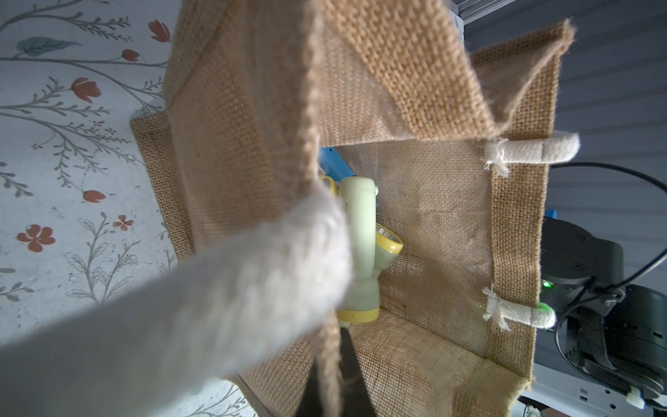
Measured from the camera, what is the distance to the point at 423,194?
0.208 meters

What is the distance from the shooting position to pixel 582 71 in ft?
1.448

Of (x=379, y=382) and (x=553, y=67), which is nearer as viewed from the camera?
(x=553, y=67)

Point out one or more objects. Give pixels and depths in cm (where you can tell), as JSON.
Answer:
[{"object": "bag", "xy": [434, 216], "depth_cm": 21.0}, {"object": "pale green flashlight", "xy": [359, 231]}]

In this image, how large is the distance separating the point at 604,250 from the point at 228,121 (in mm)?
271

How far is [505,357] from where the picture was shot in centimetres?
19.0

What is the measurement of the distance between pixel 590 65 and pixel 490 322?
53.5cm

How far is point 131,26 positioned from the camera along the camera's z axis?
194 millimetres

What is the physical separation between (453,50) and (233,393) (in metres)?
0.345

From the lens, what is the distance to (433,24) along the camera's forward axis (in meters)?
0.058

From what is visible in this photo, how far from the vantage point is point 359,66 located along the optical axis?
7.1cm

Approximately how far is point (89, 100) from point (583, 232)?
1.331 ft

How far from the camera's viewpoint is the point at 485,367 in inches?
7.65

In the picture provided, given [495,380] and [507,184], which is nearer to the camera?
[507,184]

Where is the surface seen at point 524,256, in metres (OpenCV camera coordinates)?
(0.136, 0.032, 0.166)

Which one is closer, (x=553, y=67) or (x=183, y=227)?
(x=553, y=67)

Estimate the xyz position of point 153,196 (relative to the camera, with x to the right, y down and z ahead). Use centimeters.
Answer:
(-16.1, -0.9, 20.9)

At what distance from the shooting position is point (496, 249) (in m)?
0.179
